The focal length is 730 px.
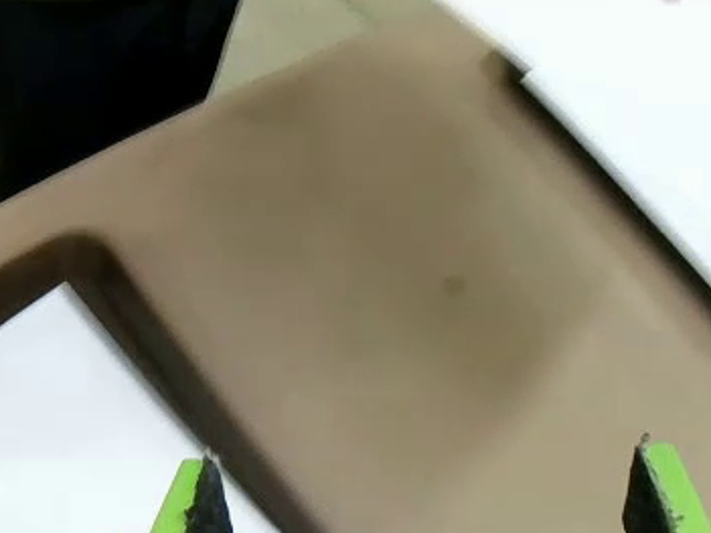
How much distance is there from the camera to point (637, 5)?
0.389 metres

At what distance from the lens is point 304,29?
197.4cm

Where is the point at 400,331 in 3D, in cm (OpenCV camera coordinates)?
(3.3, 4.8, 53.9)

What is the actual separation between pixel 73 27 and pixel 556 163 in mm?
462

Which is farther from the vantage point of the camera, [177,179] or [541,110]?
[541,110]

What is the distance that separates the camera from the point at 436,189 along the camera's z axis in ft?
2.013

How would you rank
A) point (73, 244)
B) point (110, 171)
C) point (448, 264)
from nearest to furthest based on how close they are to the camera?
1. point (73, 244)
2. point (110, 171)
3. point (448, 264)

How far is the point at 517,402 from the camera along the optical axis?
0.542 meters

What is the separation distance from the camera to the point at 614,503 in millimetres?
524

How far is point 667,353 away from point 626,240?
117 millimetres

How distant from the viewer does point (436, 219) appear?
59.8cm

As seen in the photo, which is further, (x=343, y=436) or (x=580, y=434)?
(x=580, y=434)

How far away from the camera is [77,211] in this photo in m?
0.500

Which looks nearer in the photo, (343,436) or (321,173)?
(343,436)

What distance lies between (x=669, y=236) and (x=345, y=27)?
154.0cm

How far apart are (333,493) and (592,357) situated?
0.253 metres

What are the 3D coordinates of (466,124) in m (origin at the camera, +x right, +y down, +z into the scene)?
(0.102, -0.131, 0.662)

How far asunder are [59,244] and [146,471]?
15.6 centimetres

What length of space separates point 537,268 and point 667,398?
0.533 ft

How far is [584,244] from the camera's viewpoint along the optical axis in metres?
0.640

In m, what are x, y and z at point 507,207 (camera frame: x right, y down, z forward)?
(0.132, -0.051, 0.630)

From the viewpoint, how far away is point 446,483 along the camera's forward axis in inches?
19.39

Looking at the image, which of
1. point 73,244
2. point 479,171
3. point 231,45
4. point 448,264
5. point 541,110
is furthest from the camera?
point 231,45
